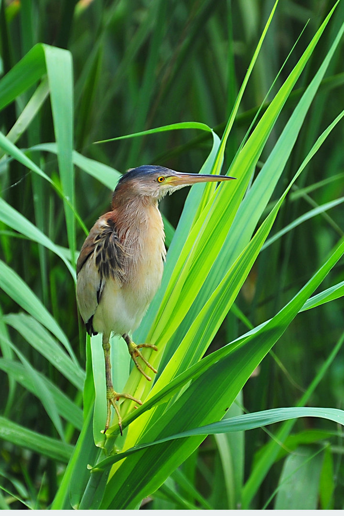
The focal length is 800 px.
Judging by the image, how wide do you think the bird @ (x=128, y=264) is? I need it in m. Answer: 0.073 metres.
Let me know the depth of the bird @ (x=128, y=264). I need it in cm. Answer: 70.1 centimetres.
